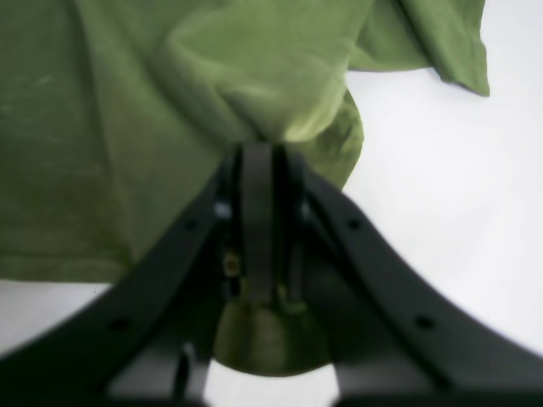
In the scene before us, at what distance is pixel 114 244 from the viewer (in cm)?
18.9

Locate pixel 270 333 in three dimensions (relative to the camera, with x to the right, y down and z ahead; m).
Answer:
(0.000, 0.036, 0.107)

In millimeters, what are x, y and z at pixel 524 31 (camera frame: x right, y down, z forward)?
(196, -133, 283)

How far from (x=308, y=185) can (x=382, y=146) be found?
16.6 cm

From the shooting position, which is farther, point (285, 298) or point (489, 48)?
point (489, 48)

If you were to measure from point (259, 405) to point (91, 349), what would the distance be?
0.552 feet

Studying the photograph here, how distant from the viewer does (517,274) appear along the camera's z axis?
0.23 meters

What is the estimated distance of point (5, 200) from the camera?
191 mm

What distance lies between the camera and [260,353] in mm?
107

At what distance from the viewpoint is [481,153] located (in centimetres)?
25.1

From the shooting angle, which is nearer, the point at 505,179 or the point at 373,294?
the point at 373,294

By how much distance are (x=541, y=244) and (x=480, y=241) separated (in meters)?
0.04

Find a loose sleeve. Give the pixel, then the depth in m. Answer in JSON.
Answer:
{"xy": [436, 31], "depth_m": 0.266}

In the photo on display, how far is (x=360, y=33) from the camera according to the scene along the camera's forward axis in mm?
267

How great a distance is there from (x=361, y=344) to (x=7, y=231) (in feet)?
0.62

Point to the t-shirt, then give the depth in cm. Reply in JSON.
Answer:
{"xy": [3, 112], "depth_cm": 19.8}

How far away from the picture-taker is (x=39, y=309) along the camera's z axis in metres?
0.19

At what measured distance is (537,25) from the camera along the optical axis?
28.7cm
